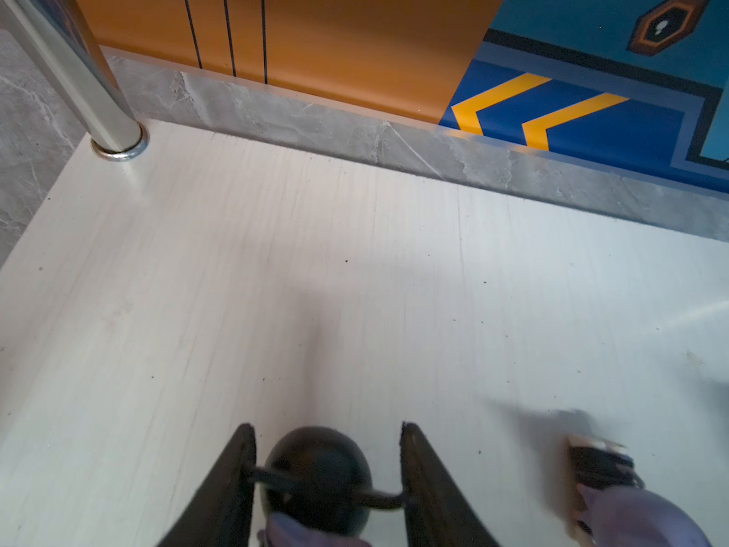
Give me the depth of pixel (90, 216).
About 0.145 metres.

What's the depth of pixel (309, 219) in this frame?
About 0.176 metres.

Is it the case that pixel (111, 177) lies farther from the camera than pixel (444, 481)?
Yes.

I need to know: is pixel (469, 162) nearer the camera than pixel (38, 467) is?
No.

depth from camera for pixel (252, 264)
About 0.158 metres.

